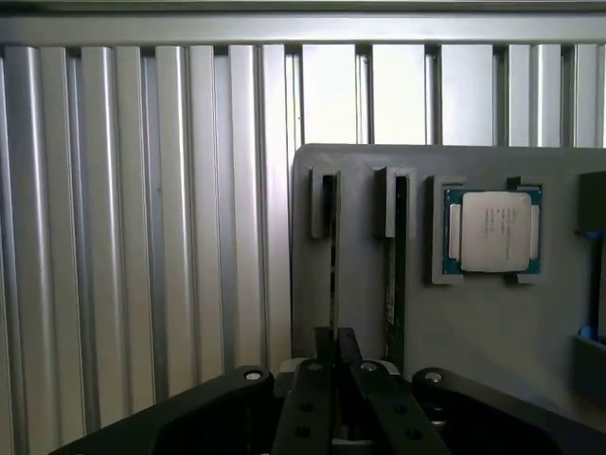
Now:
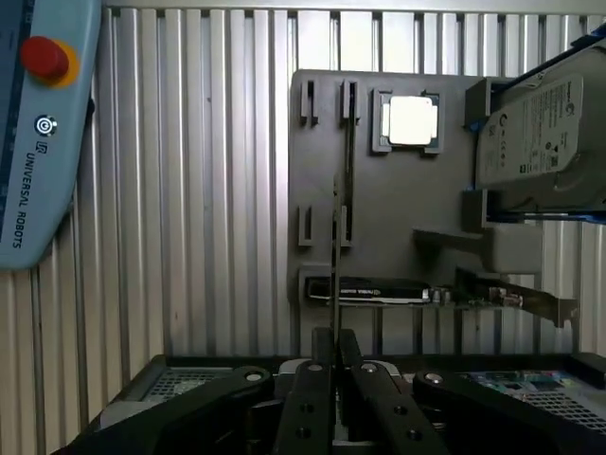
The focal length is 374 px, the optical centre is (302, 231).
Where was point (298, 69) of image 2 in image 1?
[305, 140]
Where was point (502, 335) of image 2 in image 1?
out of view
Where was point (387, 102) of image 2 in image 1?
[457, 202]
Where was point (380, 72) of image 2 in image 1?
[440, 142]
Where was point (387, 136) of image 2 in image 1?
[457, 258]
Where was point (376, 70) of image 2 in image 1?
[431, 139]
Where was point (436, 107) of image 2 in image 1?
[536, 207]
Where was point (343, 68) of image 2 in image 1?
[378, 134]
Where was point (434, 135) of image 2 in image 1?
[533, 254]
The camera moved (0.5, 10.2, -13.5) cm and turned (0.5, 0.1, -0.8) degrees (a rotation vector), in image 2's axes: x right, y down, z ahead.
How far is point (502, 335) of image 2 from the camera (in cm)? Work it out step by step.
Match in image 1: out of view, so can't triangulate
Depth ≈ 36.4 cm
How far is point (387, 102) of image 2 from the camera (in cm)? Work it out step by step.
Match in image 1: (457, 202)
Lens distortion: small
With the camera's turn undone = (457, 202) rotated by (-0.5, -0.1, 0.8) degrees = (457, 207)
Shift in y = 207 − 102 = 105 px
Pixels from centre = 207 − 231 = -24 px
Depth = (focal length × move down − pixels from centre × move ahead) ÷ shift = (374 × 10.2 − (-24) × (-13.5)) ÷ 105 = (3814.8 − 324) ÷ 105 = 3490.8 ÷ 105 = 33.2 cm
